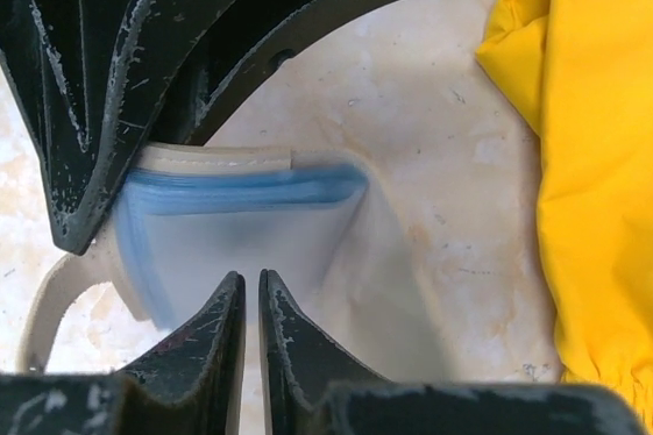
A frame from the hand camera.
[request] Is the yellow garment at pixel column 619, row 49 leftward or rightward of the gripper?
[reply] right
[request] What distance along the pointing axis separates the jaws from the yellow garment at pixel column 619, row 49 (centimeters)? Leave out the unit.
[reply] 10.4
